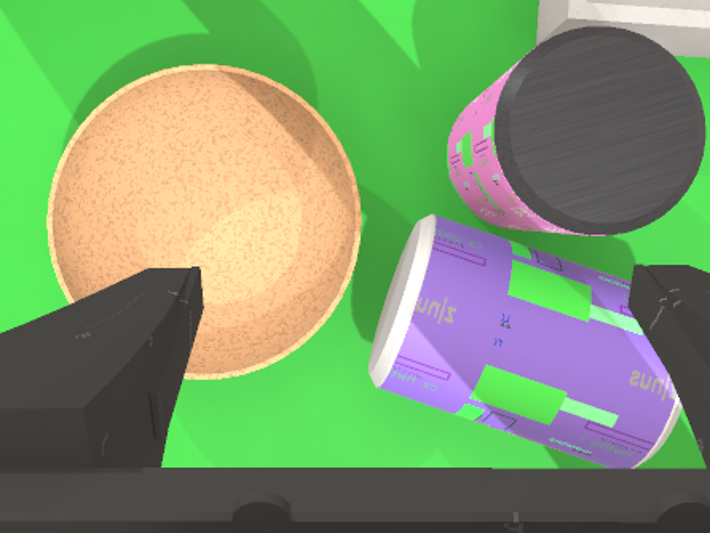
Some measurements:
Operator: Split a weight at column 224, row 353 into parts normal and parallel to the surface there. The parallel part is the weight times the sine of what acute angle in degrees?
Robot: 63
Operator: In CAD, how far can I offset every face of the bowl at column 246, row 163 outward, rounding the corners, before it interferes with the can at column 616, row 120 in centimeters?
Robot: 4
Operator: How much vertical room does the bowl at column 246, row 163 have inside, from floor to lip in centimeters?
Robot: 4
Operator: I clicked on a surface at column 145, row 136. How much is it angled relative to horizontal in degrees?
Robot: 50
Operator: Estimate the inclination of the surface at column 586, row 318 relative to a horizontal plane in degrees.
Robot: 29
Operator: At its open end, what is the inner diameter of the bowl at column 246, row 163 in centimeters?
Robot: 12
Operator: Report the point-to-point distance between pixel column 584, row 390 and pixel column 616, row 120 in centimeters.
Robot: 10
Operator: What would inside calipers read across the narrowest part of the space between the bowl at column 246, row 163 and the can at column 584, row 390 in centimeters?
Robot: 2
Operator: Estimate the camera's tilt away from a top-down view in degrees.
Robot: 4
